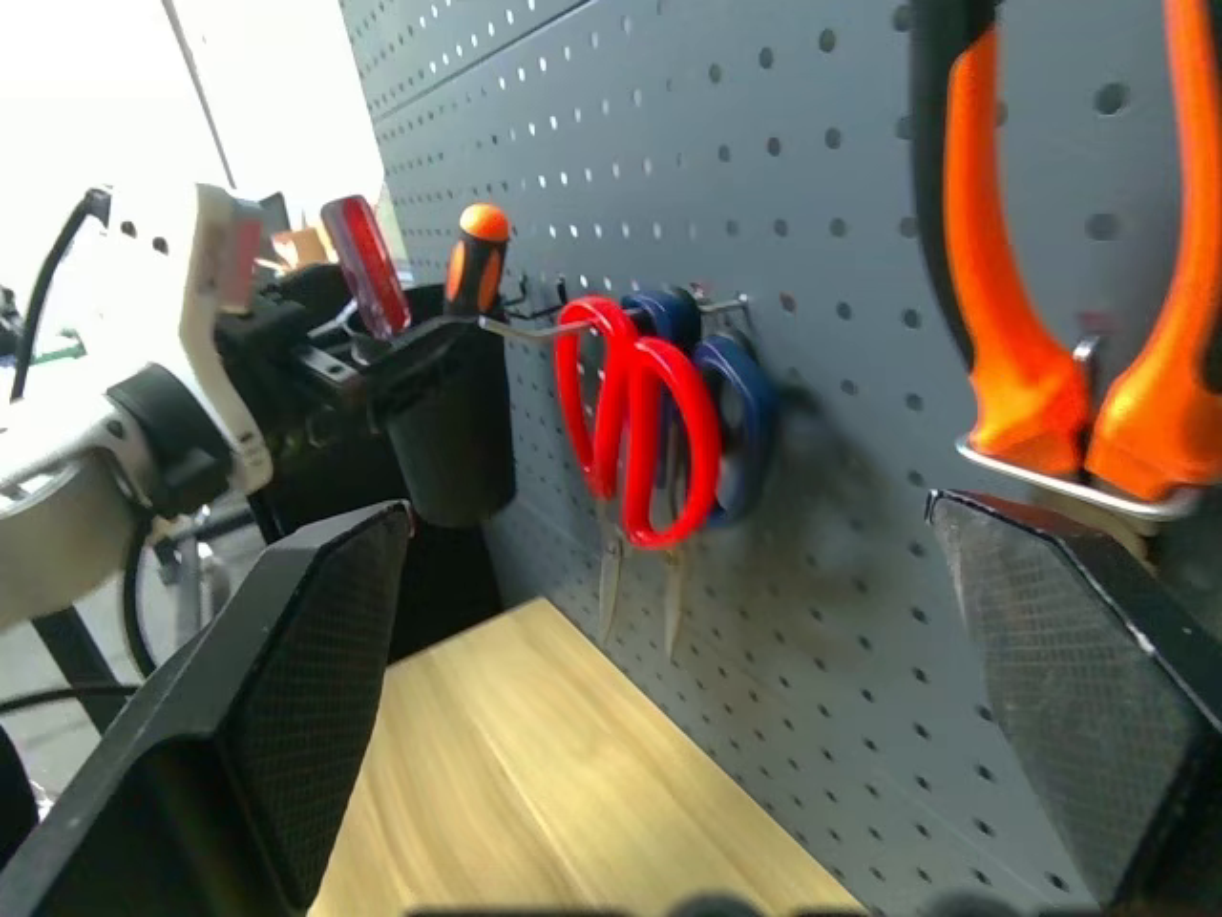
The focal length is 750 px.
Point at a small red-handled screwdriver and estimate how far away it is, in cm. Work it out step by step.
Location: (478, 258)
Edge pixels: (466, 314), (488, 205)
Apparent size = sqrt((488 - 466)**2 + (314 - 205)**2) = 111 px
Real size ~ 5.0 cm
Depth = focal length * real size / apparent size = 750 * 5.0 / 111 = 33.8 cm
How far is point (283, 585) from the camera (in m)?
0.075
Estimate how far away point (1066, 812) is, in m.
0.076
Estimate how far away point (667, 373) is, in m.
0.220
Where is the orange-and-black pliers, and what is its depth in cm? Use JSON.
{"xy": [1156, 430], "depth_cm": 12.6}
